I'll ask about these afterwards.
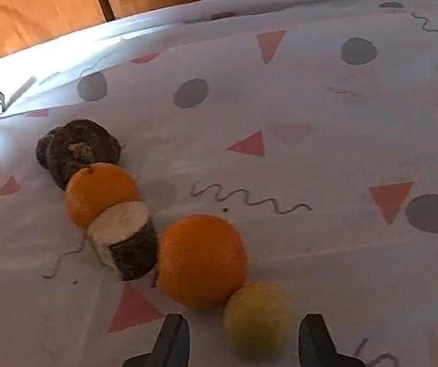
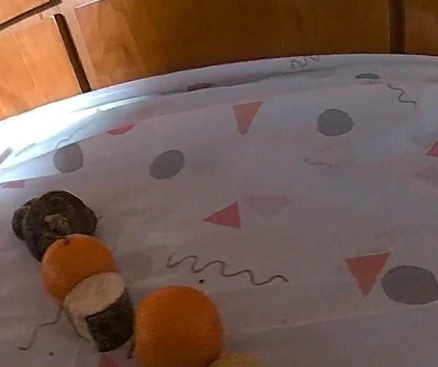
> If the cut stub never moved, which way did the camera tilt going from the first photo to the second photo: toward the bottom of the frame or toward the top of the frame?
Toward the top of the frame.
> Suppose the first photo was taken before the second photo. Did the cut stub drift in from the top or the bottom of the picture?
The top.
